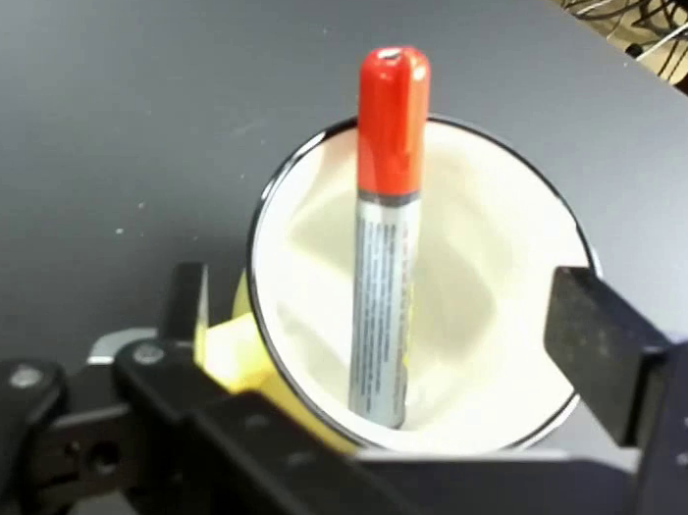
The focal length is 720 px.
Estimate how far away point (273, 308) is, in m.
0.18
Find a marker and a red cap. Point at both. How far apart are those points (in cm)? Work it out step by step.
Marker: at (391, 284), depth ~ 17.6 cm
Red cap: at (383, 184), depth ~ 17.0 cm
Offset across the image ~ 2.4 cm
Depth offset = 17.6 - 17.0 = 0.6 cm
Total distance = sqrt(offset across the image**2 + depth offset**2) = sqrt(2.4**2 + 0.6**2) = 2.5 cm
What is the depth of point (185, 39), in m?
0.30
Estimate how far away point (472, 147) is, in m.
0.20
